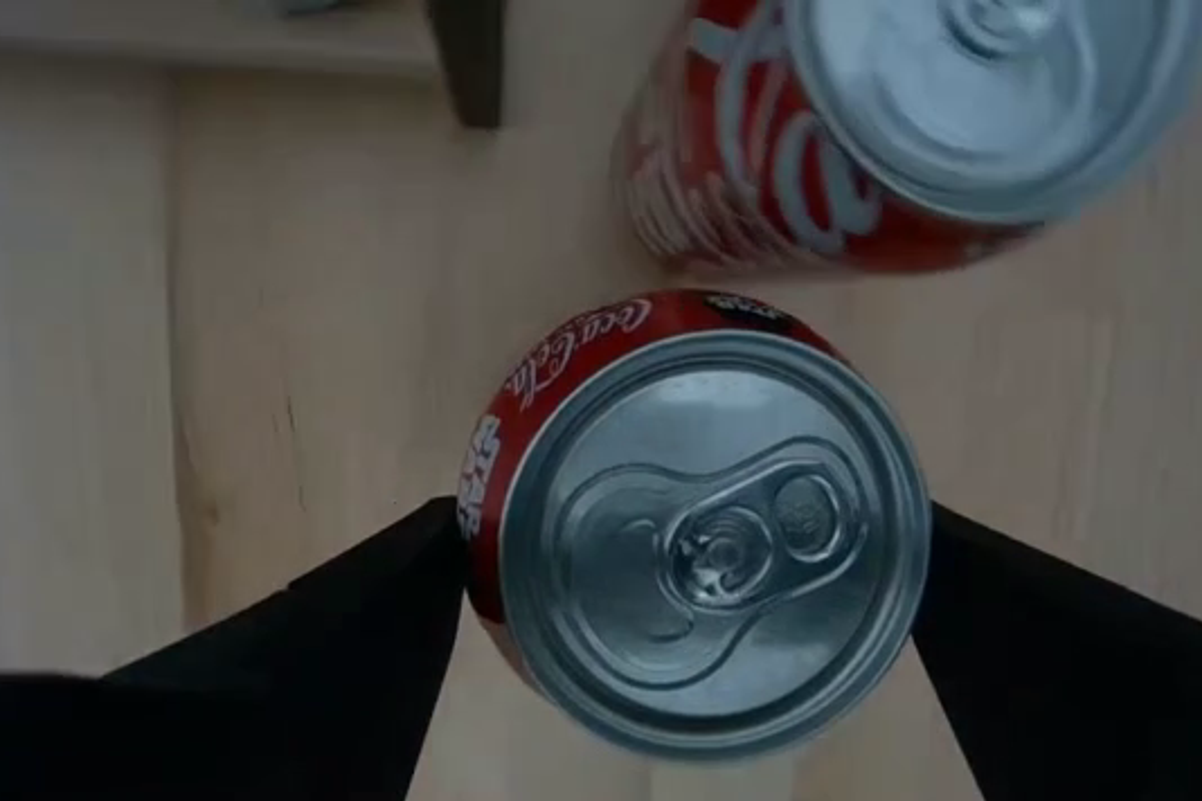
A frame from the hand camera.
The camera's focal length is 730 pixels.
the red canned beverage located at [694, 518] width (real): 64 mm.
